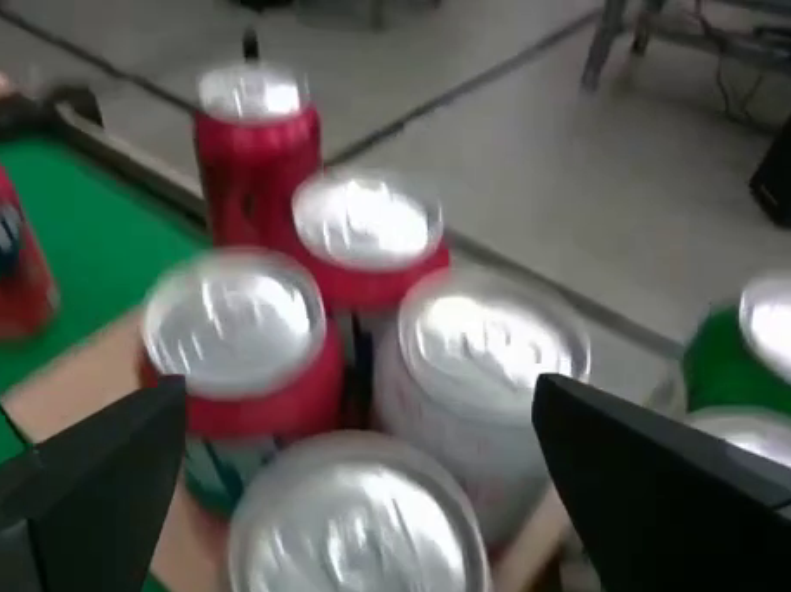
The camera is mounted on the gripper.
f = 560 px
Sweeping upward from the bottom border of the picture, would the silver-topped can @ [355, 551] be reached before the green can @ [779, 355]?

Yes.

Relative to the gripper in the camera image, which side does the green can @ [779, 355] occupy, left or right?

Right.

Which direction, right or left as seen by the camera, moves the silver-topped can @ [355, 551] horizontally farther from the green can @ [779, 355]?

Left.

